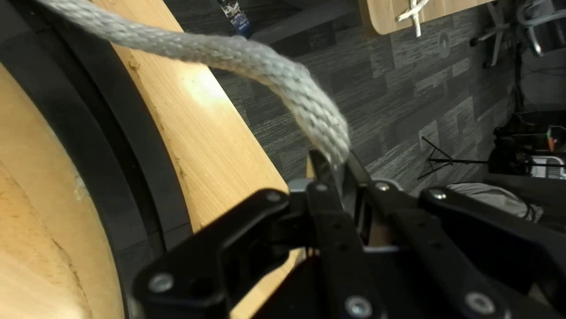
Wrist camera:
How much farther away does the spot at (x=388, y=121) sit than the tabletop located at (x=203, y=146)?
A) 174.3 cm
B) 65.1 cm
C) 106.6 cm
A

What distance separates the spot at (x=544, y=137) from the tabletop located at (x=203, y=146)?
A) 73.2 cm
B) 349.2 cm
C) 159.8 cm
B

If you measured straight from the spot at (x=388, y=121) to the spot at (x=356, y=233) with a ruler, what would you get?
A) 214.6 cm
B) 137.7 cm
C) 334.4 cm
D) 88.4 cm
A

depth check: the spot at (x=421, y=180) vs the spot at (x=544, y=137), which is farther
A) the spot at (x=544, y=137)
B) the spot at (x=421, y=180)
A

